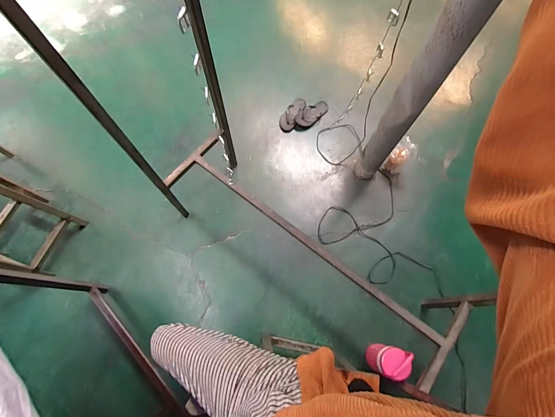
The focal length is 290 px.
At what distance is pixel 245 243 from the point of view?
1.481 meters

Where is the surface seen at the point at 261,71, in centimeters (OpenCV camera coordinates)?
(-10.4, -89.7, 187.8)

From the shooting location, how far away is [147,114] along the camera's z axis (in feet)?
5.581

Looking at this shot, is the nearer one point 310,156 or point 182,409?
point 182,409

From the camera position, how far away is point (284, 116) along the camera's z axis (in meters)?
1.696

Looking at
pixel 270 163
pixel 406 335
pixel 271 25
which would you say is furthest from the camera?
pixel 271 25

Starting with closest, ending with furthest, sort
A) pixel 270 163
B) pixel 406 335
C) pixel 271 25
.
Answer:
pixel 406 335 → pixel 270 163 → pixel 271 25

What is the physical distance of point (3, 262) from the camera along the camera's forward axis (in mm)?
1158

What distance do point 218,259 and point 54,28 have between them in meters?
2.108

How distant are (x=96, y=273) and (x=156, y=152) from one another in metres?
0.727

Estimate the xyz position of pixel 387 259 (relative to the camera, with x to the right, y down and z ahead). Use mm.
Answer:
(544, 252, 1424)

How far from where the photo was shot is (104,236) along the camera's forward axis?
1.584m

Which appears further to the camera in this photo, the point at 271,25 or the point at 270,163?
the point at 271,25

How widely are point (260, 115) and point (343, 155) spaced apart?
1.770 feet

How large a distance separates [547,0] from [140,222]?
1.732 m

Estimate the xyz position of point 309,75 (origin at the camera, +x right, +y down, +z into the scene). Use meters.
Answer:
(0.203, -0.851, 1.847)

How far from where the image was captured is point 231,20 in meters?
2.011

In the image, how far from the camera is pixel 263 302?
136.6 cm

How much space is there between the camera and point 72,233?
1.473 meters

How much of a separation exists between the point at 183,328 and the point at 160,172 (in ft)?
3.883

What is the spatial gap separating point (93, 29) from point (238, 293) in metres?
2.214

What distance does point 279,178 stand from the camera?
1582 millimetres
